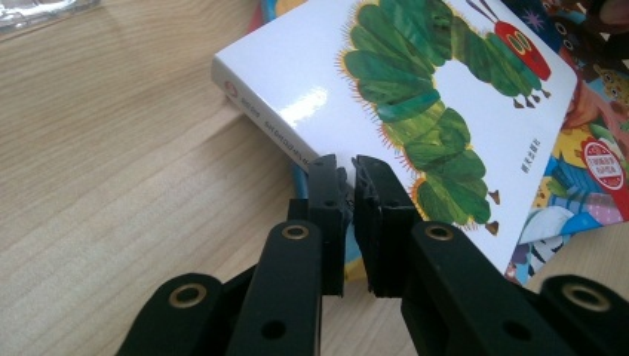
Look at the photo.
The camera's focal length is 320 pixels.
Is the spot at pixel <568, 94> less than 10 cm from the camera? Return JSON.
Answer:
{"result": false}
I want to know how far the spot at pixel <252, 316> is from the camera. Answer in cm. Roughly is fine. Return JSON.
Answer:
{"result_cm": 5}
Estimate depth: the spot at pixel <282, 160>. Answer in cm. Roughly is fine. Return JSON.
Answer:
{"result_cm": 15}
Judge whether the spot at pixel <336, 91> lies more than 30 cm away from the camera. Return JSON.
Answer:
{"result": false}
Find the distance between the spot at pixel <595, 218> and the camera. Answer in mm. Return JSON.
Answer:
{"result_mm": 171}
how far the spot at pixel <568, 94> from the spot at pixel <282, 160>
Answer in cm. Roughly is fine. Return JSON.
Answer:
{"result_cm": 17}
